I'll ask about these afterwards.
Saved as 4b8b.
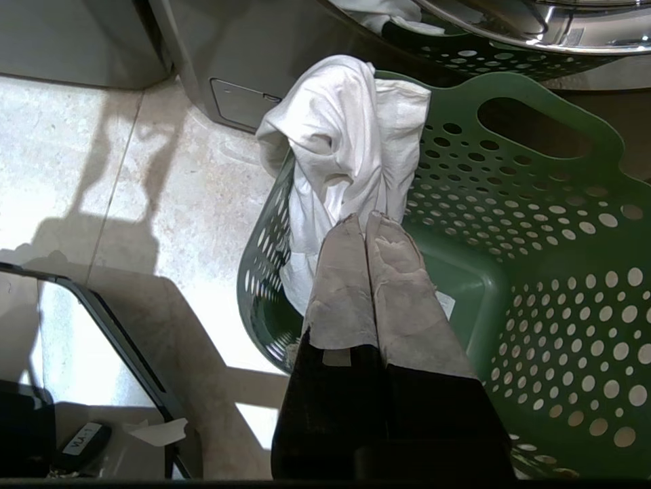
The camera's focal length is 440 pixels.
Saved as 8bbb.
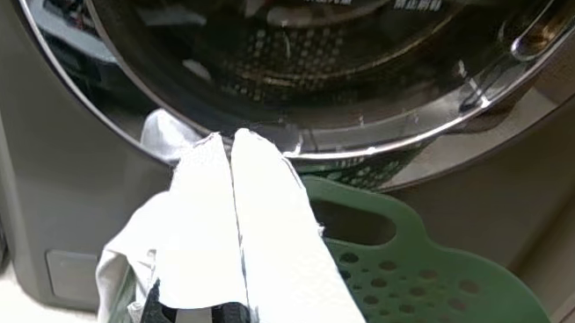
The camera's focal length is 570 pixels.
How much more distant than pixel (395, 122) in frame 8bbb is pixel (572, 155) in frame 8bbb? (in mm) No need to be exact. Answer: Approximately 85 mm
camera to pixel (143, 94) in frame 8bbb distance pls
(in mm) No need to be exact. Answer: Approximately 521 mm
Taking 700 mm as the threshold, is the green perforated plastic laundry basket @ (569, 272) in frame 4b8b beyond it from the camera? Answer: No
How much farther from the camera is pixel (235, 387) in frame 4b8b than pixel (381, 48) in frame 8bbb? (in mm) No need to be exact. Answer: 90 mm
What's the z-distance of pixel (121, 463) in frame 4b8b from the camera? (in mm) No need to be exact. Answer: Approximately 405 mm
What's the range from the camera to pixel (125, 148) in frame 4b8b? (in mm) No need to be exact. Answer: Approximately 653 mm
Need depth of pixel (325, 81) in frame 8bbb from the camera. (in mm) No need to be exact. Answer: Approximately 541 mm
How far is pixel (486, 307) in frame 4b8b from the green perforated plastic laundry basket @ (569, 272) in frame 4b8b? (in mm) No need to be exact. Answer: Approximately 157 mm
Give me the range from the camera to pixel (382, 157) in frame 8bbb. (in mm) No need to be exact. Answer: Approximately 580 mm
